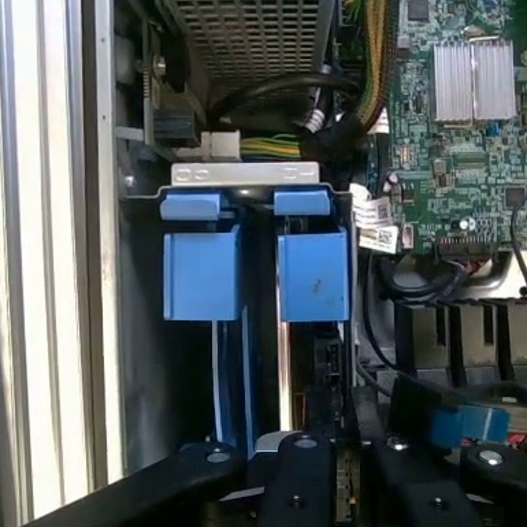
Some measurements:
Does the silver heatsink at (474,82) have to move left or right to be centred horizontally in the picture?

left

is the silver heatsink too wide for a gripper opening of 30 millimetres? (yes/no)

Yes.

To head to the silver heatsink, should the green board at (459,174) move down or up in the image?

up

